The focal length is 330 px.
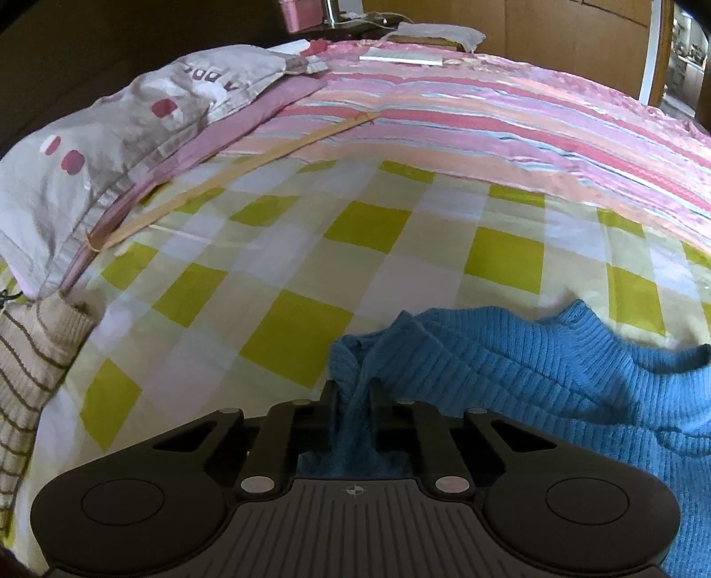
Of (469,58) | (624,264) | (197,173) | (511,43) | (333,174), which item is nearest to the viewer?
(624,264)

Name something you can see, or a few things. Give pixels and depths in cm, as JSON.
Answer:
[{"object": "green-and-white checked bed sheet", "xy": [310, 248], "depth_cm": 25.1}, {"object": "blue ribbed knit sweater", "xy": [555, 369], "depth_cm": 15.4}, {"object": "pink striped blanket", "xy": [489, 119], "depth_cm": 39.6}]

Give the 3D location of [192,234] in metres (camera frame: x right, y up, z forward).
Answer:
(-0.162, 0.071, 0.294)

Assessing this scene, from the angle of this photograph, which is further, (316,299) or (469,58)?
(469,58)

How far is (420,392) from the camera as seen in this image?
14.2 cm

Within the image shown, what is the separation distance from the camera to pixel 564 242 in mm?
228

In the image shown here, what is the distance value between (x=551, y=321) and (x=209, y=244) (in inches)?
10.98

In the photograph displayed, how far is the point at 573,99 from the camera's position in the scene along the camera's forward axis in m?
0.454

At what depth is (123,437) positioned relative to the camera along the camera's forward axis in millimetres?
171

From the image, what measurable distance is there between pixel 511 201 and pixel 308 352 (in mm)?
223

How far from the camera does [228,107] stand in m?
0.445

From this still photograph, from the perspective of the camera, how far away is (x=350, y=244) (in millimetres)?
250

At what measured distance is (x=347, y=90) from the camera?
1.745ft

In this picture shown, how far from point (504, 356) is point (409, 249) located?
0.385ft

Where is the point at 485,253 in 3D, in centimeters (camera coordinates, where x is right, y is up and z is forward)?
(9.5, 3.9, 22.9)

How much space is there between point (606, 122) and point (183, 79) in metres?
0.744

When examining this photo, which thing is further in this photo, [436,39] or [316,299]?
[436,39]

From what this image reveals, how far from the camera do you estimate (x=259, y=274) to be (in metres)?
0.241
